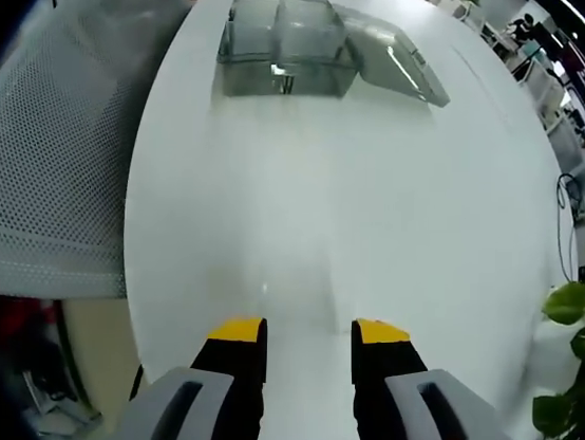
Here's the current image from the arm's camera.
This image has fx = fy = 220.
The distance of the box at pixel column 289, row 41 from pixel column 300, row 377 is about 27.3 centimeters.
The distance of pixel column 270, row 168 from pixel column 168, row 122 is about 10.3 centimeters.
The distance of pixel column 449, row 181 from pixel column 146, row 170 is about 27.6 centimeters.
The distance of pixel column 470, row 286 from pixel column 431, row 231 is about 7.7 centimeters.
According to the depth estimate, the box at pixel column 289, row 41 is 15.8 centimeters from the camera.
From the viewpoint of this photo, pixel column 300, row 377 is 12.6 centimeters away.
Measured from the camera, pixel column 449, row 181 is 18.4 centimeters away.
